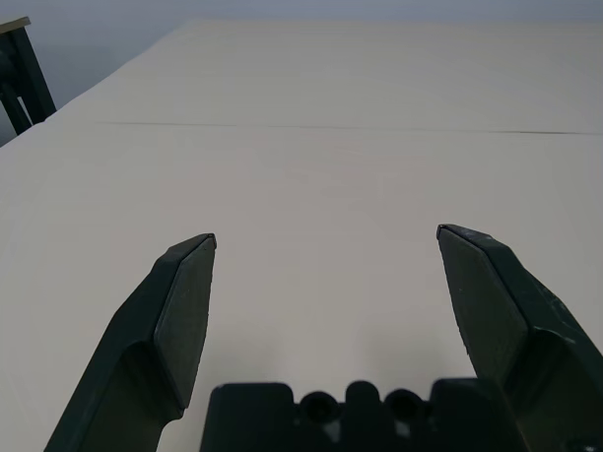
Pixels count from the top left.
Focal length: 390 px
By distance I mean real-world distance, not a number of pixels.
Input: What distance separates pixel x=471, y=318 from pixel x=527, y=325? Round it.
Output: ~1 in
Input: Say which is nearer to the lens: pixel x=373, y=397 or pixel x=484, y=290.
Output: pixel x=373, y=397
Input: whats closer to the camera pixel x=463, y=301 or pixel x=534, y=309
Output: pixel x=534, y=309
